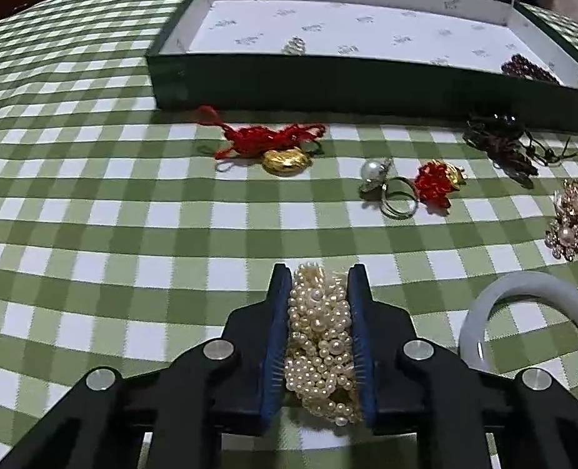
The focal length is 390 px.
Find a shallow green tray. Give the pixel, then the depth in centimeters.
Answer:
(382,91), 19.7 centimeters

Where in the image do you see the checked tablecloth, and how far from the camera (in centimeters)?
(7, 247), 14.4 centimeters

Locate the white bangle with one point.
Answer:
[538,335]

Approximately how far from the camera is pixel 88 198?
165 millimetres

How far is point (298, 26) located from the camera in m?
0.287

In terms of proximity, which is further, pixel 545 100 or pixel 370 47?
pixel 370 47

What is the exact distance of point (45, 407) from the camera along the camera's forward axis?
10.5 centimetres

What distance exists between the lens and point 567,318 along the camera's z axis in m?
0.130

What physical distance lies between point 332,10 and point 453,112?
0.187m

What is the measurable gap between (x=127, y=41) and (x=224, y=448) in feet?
0.982

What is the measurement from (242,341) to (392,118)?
16.8 cm

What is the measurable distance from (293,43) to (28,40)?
0.282 metres

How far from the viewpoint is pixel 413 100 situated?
0.660 feet

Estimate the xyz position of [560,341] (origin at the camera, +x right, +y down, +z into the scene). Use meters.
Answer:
(0.107, 0.048, 0.123)

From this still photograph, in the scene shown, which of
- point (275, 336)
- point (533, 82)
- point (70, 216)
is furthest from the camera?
point (533, 82)

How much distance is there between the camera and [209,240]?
154 millimetres

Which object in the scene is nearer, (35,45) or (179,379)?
(179,379)

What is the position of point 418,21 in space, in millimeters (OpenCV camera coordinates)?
(123, -203, 315)

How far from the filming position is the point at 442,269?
0.147m

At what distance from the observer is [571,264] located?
14.7 centimetres
